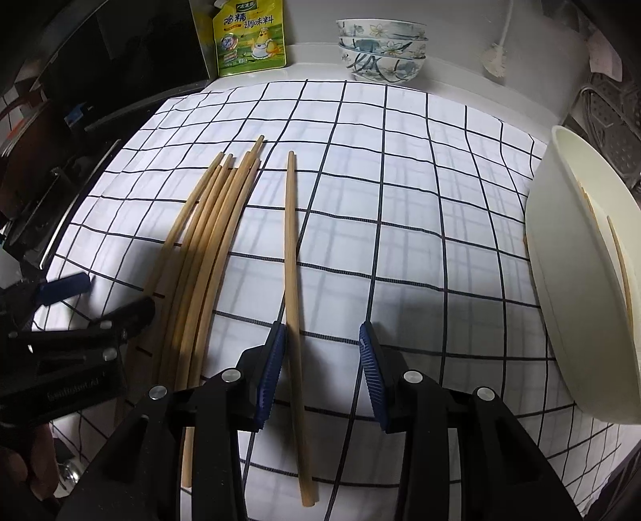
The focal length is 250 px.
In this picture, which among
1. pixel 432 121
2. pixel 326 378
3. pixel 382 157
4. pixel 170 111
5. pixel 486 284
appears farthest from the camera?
pixel 170 111

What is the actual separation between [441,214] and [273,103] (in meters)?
0.215

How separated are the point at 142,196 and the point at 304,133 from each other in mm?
166

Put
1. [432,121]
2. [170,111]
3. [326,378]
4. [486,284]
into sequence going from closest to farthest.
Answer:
[326,378] → [486,284] → [432,121] → [170,111]

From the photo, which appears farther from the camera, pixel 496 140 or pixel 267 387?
pixel 496 140

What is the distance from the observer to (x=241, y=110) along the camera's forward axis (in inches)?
8.90

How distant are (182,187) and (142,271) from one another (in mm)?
81

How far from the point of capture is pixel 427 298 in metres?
0.137

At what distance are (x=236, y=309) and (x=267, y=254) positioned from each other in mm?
39

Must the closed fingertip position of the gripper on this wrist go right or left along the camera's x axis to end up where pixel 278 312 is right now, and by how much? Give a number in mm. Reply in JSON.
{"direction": "left", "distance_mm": 25}

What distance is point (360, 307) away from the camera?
13.5 centimetres

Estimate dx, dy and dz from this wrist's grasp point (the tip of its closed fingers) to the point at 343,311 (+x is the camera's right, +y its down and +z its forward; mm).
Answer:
(11, -16, 5)

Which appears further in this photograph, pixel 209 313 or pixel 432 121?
pixel 432 121

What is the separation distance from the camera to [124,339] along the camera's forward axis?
10.2 centimetres

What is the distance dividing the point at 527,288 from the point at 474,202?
82 mm

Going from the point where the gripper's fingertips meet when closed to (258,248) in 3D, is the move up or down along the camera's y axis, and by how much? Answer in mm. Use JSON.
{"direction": "up", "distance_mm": 52}

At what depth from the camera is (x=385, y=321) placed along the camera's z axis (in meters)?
0.132

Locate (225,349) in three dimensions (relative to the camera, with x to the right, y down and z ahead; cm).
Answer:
(-5.4, 4.2, 12.6)

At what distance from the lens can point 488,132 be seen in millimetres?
200

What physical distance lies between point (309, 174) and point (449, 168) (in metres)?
0.126

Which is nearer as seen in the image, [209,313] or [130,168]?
[209,313]

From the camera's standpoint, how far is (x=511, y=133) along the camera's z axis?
7.49 inches

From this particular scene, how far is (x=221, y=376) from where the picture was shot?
7.6cm

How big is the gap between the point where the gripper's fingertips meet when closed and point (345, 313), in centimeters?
2.0

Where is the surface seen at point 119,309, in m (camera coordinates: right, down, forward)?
(-0.115, 0.021, 0.104)

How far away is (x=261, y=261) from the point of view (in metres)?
0.148

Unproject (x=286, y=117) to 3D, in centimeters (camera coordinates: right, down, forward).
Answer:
(-3.7, -16.2, 21.6)
